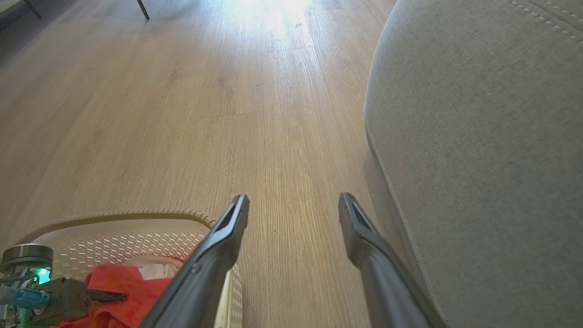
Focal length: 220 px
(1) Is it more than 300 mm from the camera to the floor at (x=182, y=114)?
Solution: yes
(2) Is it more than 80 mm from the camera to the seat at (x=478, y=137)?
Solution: yes
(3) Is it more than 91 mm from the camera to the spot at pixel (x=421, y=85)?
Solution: yes
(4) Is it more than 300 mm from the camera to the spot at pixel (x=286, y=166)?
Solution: yes
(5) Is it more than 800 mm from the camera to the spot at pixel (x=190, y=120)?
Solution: no
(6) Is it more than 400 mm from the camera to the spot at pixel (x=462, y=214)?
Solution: no
